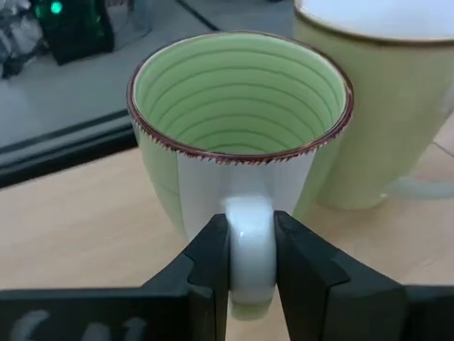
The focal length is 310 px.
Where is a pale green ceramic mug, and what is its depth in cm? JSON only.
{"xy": [239, 96], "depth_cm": 16.1}
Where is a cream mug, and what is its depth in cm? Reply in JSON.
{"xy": [410, 46], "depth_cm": 12.7}
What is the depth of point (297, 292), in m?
0.074
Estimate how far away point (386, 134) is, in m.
0.153
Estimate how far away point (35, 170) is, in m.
0.304
